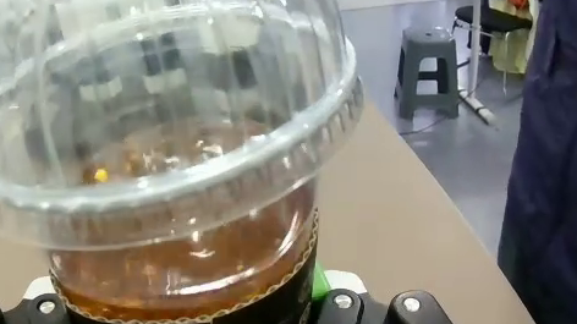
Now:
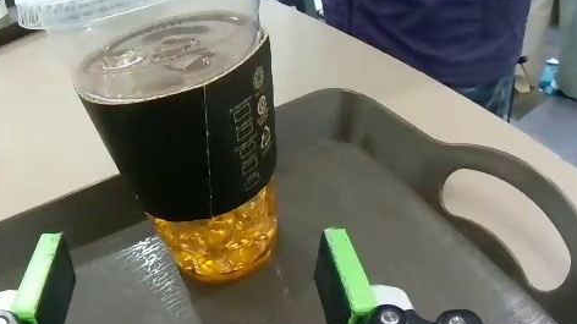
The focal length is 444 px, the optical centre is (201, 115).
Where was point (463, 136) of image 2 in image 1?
out of view
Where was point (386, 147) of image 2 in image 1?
out of view
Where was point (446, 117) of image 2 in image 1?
out of view
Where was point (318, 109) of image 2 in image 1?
out of view
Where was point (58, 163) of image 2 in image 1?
out of view
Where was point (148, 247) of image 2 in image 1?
out of view
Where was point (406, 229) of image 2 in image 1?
out of view
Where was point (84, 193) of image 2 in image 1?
out of view
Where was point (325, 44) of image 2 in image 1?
out of view
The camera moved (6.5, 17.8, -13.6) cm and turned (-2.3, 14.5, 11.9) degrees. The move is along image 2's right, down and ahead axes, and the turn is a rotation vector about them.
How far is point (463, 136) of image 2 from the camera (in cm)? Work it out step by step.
In image 1: out of view, so can't triangulate
Depth ≈ 24.9 cm
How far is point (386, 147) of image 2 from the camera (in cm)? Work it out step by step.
In image 1: out of view, so can't triangulate
Depth ≈ 24.2 cm
